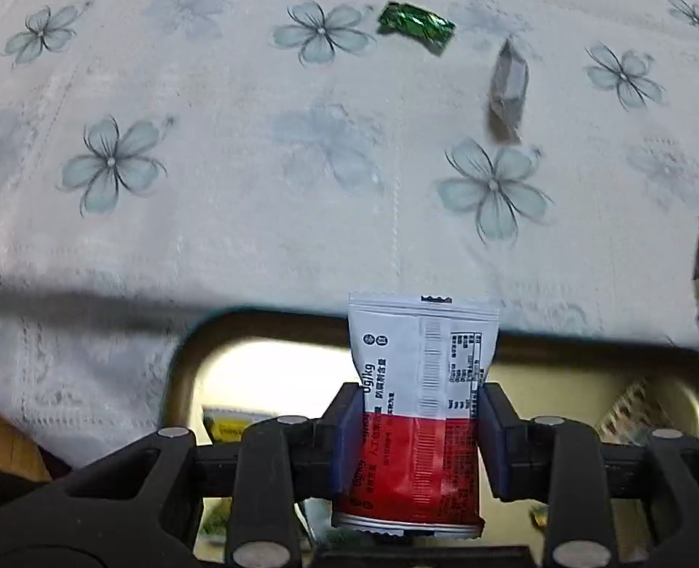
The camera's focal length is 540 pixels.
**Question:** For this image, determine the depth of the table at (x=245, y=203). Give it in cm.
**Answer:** 32.5 centimetres

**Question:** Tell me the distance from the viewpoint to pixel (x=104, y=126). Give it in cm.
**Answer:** 34.5 centimetres

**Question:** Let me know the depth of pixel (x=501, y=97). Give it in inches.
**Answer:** 12.8 inches

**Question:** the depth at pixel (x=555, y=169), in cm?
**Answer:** 34.7 centimetres

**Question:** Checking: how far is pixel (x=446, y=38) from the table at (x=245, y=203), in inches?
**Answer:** 8.1 inches

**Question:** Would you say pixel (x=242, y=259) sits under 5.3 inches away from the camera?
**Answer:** Nope

